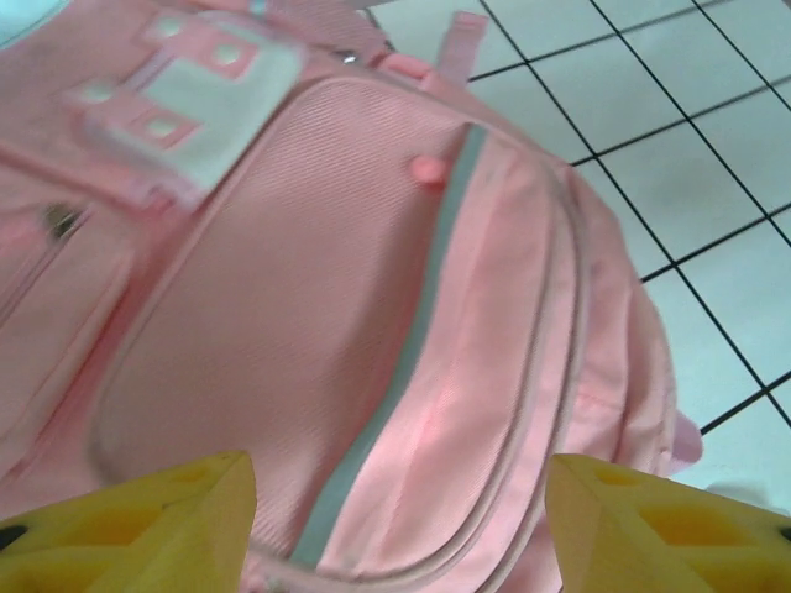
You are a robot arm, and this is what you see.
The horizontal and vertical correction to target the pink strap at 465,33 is 5.6cm to the right and 9.0cm up.
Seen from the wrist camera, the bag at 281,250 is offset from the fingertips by 4.9cm to the left.
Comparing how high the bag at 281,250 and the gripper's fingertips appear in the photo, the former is higher.
